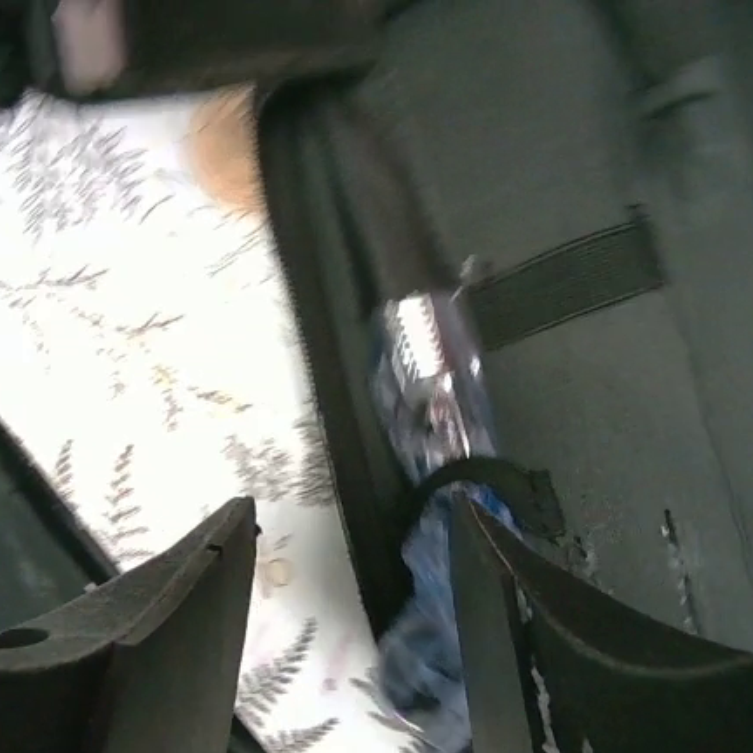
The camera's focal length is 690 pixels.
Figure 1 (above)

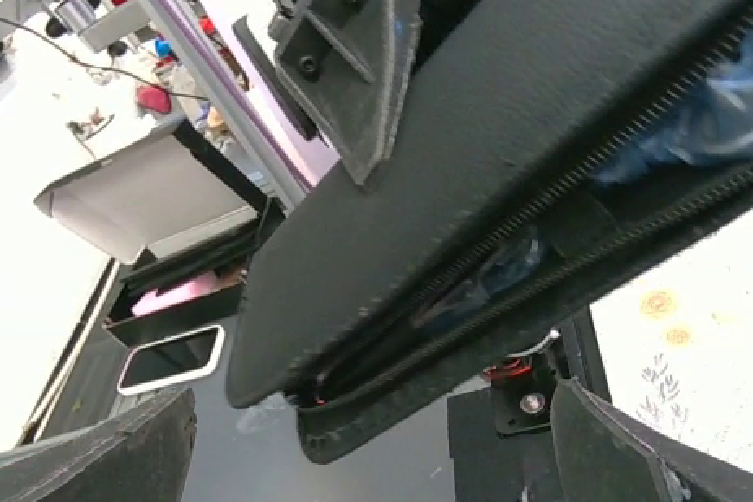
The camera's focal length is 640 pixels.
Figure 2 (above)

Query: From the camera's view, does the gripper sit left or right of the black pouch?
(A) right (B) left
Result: B
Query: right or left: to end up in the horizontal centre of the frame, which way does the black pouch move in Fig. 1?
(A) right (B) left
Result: B
